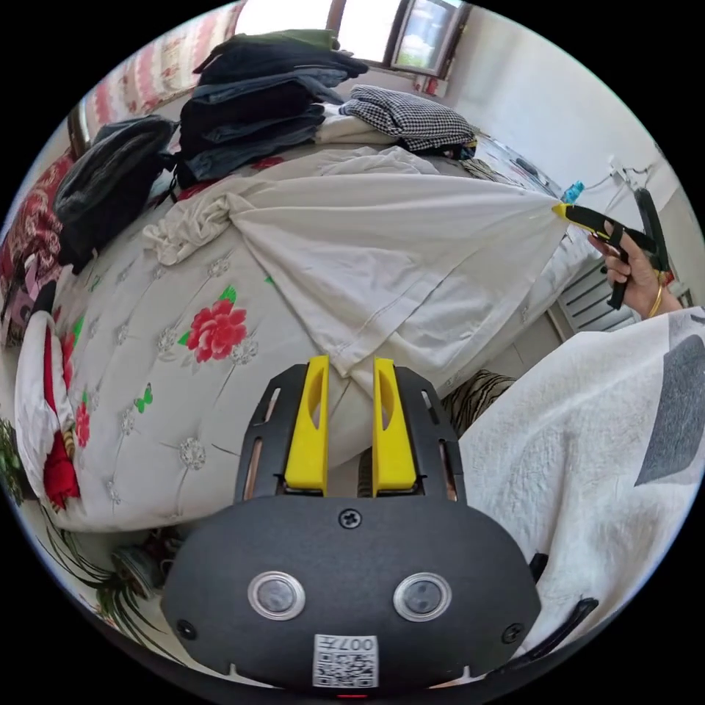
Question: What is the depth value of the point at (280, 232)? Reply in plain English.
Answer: The image puts the point at (280, 232) at a depth of 10.0 inches.

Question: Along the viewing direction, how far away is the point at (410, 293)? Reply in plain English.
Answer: The estimated depth of the point at (410, 293) from the camera is 9.4 inches.

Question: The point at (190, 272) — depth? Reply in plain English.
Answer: The point at (190, 272) has a depth from the camera of 9.1 inches.

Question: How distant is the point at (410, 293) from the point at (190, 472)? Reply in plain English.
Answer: distance from the point at (190, 472) to the point at (410, 293) is roughly 12.8 inches

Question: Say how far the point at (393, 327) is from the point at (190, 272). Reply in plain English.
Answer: Taking depth into account, the point at (393, 327) and the point at (190, 272) are 11.7 inches apart.

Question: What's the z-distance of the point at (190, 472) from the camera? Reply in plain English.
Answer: The z-distance from the camera to the point at (190, 472) is 6.2 inches.

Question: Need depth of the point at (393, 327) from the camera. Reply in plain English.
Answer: In this image, the depth of the point at (393, 327) is roughly 8.8 inches.

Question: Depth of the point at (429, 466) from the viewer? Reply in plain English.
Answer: Along the camera's viewing axis, the point at (429, 466) is 2.6 inches out.

